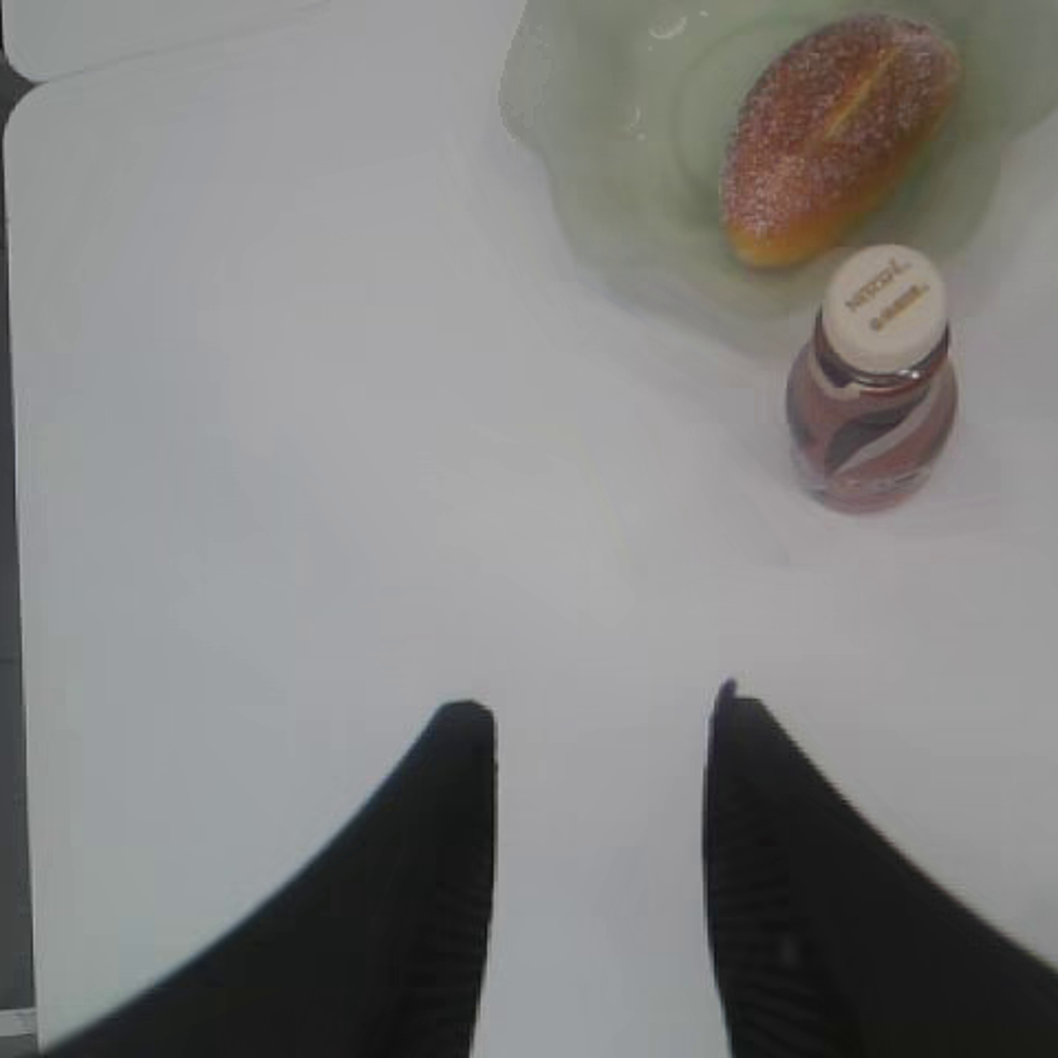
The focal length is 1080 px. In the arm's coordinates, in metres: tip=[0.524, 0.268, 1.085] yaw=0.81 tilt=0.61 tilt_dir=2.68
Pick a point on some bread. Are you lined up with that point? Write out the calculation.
Bread: at (845, 109)
Spot straight below the gripper: (753, 744)
Offset right in the picture ≈ 0.042 m
Offset up in the picture ≈ 0.232 m
Picture right, in the arm's axes = (cos(yaw), sin(yaw)) = (cos(0.81), sin(0.81)) = (0.689, 0.724)
Picture up, in the arm's axes = (-sin(yaw), cos(yaw)) = (-0.724, 0.689)
Move = offset right * picture right + offset up * picture up = 0.042 * (0.689, 0.724) + 0.232 * (-0.724, 0.689) = (-0.139, 0.190) m
New position = tip + move = (0.524, 0.268) + (-0.139, 0.190) = (0.385, 0.458) m
Length of the move = sqrt((-0.139)^2 + 0.190^2) = 0.235 m
Lined up (within 0.02 m)? 0.235 >= 0.02, so no
